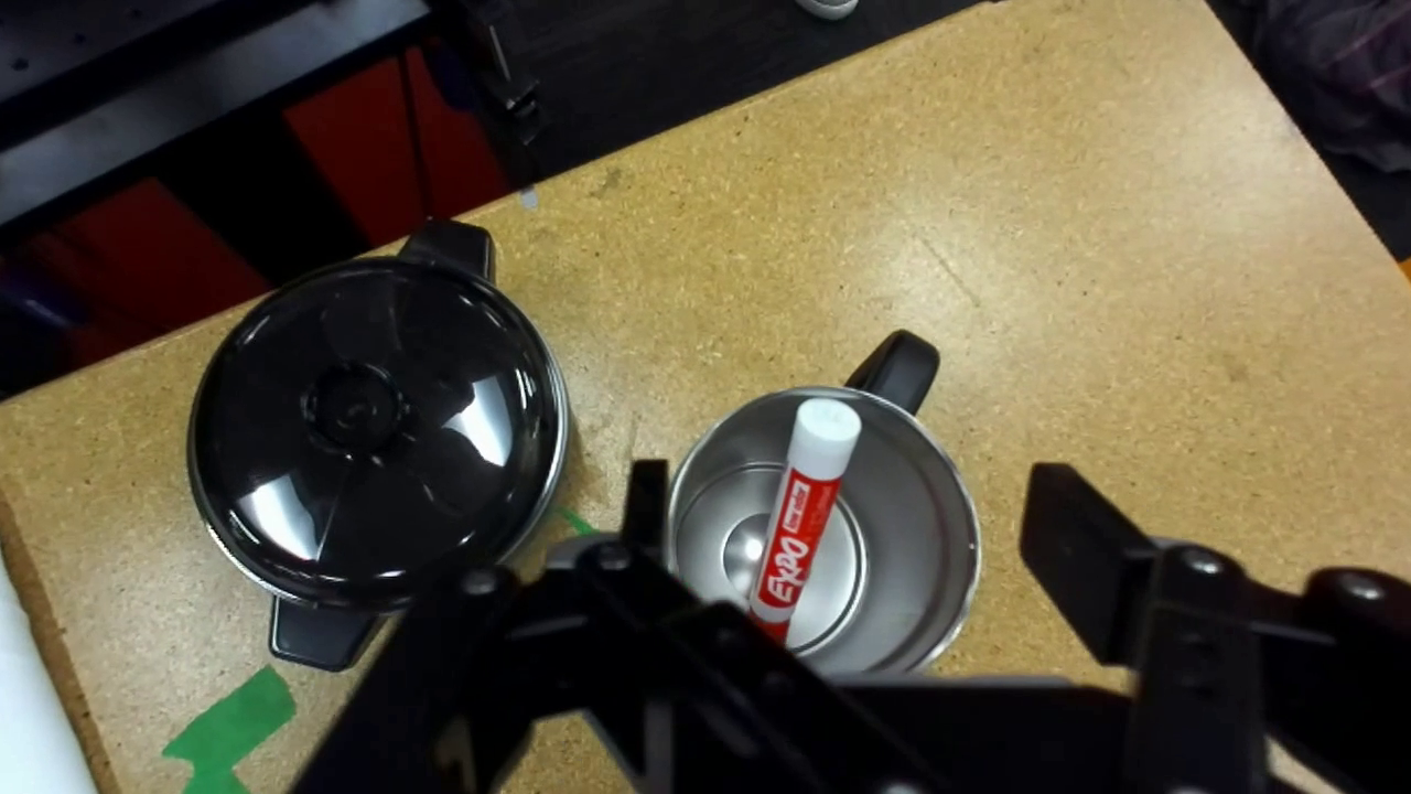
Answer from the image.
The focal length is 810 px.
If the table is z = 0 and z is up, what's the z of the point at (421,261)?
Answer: 6.3 cm
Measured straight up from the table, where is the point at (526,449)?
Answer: 6.6 cm
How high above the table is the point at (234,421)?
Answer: 7.3 cm
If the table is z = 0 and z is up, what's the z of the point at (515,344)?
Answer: 6.4 cm
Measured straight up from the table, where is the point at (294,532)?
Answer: 7.4 cm
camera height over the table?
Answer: 33.1 cm
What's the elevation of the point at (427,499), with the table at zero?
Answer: 7.3 cm
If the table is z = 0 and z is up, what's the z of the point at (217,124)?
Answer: 0.0 cm
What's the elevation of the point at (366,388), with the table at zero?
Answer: 8.5 cm
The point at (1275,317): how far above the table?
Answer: 0.0 cm
